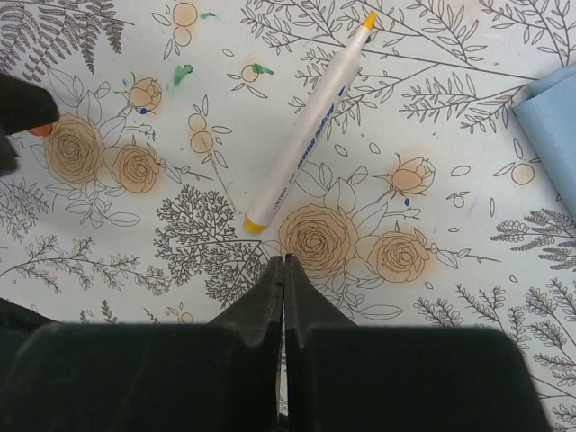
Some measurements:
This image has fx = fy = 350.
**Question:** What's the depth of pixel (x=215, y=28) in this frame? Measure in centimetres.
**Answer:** The depth is 16.8 cm.

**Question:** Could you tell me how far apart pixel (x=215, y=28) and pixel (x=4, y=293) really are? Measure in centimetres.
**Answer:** It's about 22.0 cm.

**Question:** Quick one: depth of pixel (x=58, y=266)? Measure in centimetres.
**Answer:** The camera is 21.9 cm from pixel (x=58, y=266).

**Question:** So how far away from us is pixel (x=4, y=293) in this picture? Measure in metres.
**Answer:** I'd estimate 0.234 m.

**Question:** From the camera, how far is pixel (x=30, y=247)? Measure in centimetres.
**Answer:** 22.1 cm, roughly.

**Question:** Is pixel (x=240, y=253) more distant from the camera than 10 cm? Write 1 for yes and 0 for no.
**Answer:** 1

